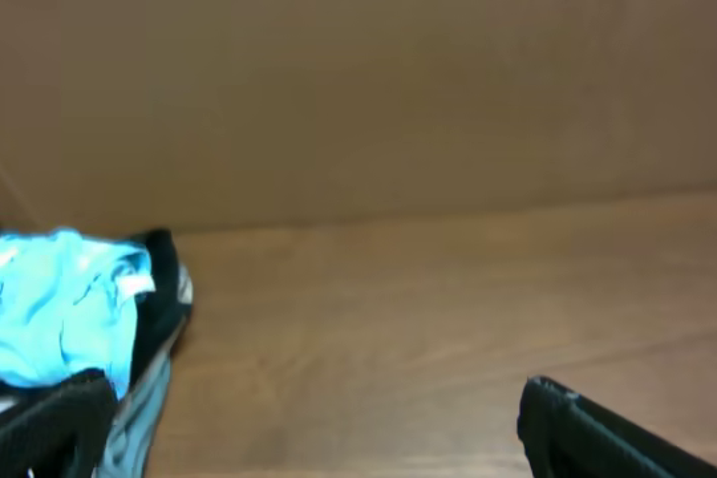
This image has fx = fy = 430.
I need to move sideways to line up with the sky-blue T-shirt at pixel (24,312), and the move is 24.4 centimeters to the left.
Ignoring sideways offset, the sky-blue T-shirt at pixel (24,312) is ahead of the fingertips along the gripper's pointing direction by 22.3 centimeters.
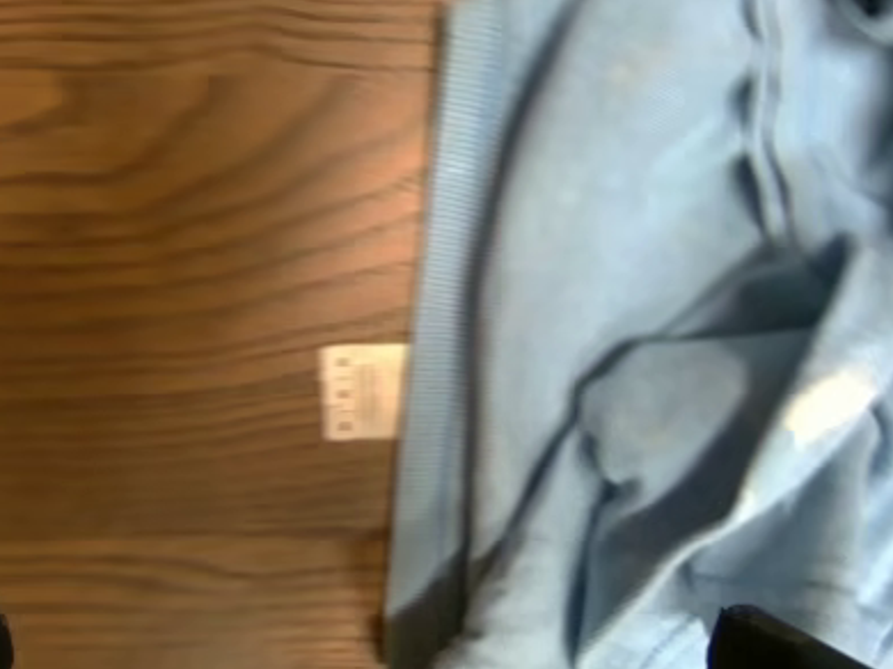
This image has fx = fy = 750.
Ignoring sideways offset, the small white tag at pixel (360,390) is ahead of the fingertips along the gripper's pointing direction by 10.9 centimeters.
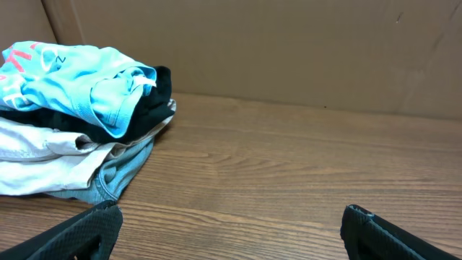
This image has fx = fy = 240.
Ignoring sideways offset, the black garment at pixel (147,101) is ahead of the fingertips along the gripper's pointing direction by 27.4 centimeters.
